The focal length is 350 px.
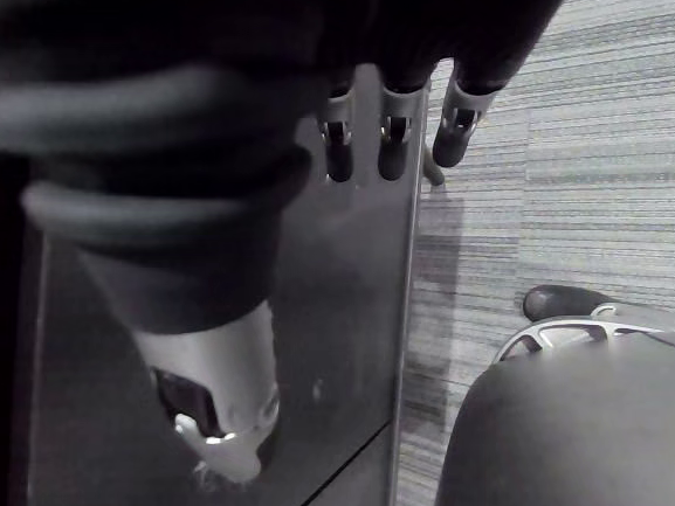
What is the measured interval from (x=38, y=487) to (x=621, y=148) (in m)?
0.69

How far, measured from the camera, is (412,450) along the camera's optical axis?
2.068ft

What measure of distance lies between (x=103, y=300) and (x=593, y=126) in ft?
2.18

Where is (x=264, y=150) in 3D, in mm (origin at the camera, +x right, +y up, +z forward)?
(-11, 16, 54)

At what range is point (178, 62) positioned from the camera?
4.1 centimetres

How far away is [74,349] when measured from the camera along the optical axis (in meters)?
0.10

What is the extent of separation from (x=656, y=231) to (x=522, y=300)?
0.651 ft

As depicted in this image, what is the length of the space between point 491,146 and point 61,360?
654 mm

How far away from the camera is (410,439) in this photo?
0.64 meters

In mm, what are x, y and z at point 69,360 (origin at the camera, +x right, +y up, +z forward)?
(-76, -31, 99)

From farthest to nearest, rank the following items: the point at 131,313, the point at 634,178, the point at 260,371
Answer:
the point at 634,178 > the point at 260,371 > the point at 131,313

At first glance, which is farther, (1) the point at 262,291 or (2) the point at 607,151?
(2) the point at 607,151

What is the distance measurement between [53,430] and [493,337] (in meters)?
0.60

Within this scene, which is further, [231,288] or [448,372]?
[448,372]

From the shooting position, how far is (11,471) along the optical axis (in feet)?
0.29

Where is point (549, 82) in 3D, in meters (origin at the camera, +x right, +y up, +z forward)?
(0.344, 0.277, 0.575)

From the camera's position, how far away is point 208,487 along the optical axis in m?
0.15

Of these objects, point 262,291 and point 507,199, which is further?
point 507,199

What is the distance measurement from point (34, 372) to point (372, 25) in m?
0.12

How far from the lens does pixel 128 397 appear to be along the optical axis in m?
0.12

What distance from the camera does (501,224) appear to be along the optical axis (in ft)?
1.93

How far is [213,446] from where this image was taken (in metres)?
0.09

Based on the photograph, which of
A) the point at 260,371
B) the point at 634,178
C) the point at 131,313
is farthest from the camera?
the point at 634,178
